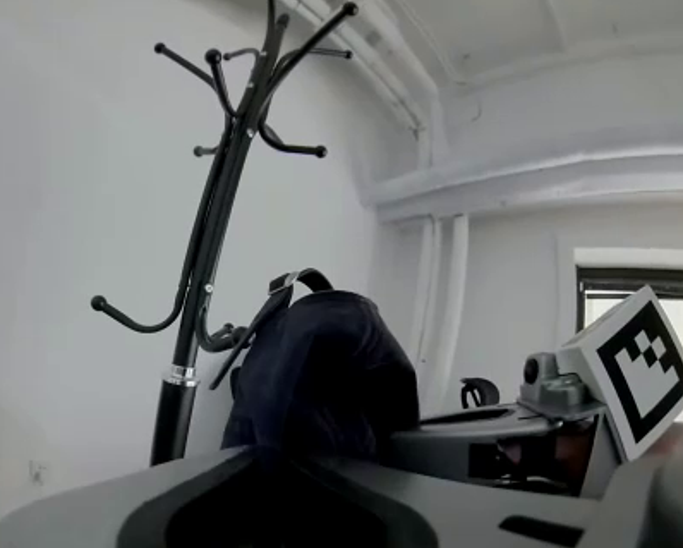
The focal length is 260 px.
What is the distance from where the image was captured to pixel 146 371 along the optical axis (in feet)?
2.266

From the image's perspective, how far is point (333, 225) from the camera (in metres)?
1.509

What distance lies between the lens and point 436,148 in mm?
1560

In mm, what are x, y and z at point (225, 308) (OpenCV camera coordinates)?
(-460, 131, 961)

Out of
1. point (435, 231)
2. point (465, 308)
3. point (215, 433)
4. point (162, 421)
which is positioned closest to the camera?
point (162, 421)

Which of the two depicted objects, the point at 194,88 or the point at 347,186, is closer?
the point at 194,88

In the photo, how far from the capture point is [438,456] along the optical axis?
0.122 m

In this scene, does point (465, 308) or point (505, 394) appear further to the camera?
point (465, 308)

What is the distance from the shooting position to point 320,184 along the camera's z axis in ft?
4.739

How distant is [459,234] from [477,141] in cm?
67.3

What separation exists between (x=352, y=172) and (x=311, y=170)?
377 mm

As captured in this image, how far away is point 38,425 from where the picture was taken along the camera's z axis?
14.28 inches

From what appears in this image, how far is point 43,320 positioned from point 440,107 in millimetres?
2316

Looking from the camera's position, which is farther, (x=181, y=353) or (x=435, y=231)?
(x=435, y=231)

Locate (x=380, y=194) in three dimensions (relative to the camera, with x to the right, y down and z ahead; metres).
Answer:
(0.258, -0.510, 1.732)

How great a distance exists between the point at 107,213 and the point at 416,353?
1.631m

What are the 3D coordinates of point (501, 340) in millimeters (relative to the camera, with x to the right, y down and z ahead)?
(914, 338, 1396)

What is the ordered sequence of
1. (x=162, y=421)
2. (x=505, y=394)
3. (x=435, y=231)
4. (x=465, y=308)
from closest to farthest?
(x=162, y=421), (x=505, y=394), (x=465, y=308), (x=435, y=231)

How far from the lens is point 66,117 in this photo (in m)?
0.525

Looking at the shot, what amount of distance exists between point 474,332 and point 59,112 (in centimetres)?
213.4

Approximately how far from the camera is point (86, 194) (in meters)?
0.590

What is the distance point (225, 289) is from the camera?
0.966 metres

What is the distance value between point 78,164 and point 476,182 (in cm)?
182.8
